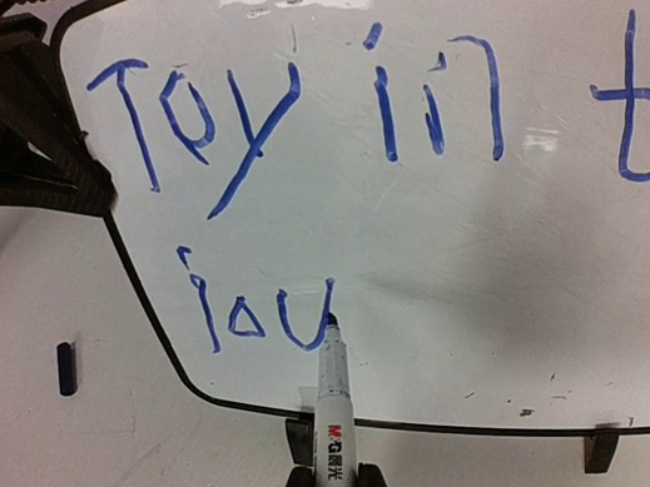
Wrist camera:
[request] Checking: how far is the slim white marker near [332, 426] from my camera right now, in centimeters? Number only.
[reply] 10.0
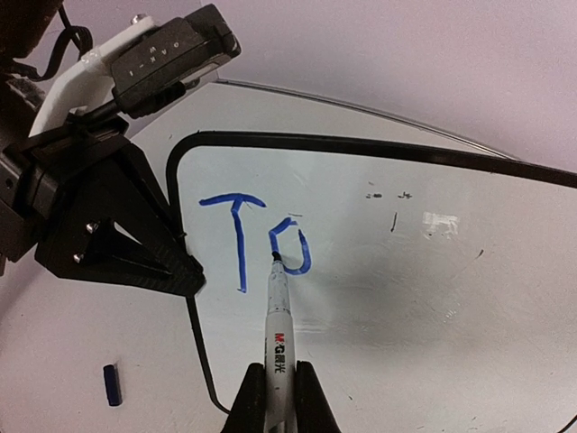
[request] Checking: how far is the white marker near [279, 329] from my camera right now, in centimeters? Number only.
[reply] 9.9
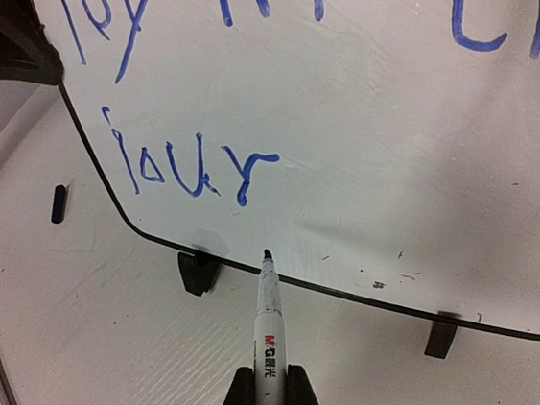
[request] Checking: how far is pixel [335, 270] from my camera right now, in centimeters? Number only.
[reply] 17.3
